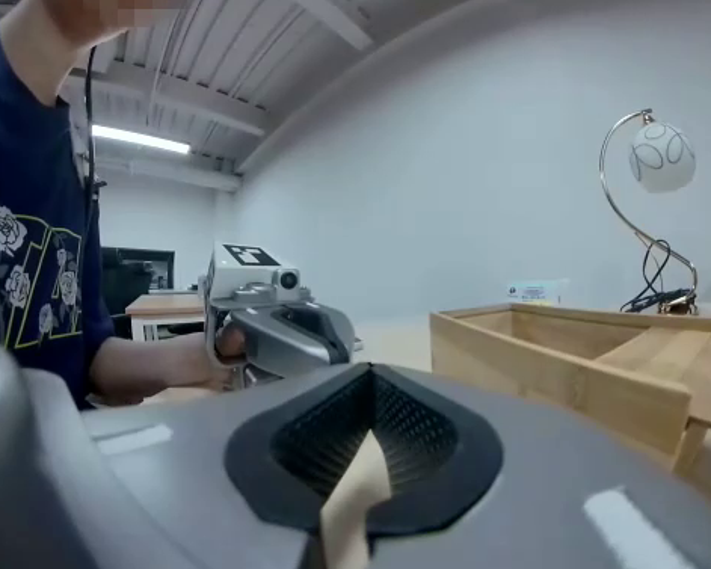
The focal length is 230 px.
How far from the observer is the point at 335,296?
5.942 ft

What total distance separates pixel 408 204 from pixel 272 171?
1876 millimetres

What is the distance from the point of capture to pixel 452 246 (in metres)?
1.18

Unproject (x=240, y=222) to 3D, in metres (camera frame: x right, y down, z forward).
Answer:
(-1.636, -0.846, 2.983)

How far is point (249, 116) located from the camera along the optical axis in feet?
7.23

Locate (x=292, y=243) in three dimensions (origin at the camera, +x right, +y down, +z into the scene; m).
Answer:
(-0.626, -0.393, 2.181)

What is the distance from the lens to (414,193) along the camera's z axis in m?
1.30

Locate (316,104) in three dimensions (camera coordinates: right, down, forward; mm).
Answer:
(-419, -1776, 1859)

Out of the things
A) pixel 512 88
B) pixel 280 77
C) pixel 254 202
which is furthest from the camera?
pixel 254 202

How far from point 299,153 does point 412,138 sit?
1292 mm

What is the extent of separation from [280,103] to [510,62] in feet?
8.16

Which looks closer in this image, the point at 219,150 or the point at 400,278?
the point at 400,278

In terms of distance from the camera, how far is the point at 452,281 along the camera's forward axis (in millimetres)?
1201

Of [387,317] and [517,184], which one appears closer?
[517,184]

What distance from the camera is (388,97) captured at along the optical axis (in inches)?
52.90

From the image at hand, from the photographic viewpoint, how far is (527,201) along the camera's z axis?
0.89 metres

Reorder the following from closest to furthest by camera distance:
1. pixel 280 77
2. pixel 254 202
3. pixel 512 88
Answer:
pixel 512 88, pixel 280 77, pixel 254 202

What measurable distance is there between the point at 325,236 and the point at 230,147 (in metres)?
2.64

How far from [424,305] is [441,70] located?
1555 mm

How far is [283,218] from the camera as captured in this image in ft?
7.46

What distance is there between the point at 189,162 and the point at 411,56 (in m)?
3.46

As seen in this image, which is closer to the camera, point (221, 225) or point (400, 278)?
point (400, 278)

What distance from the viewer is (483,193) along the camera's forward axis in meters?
1.03
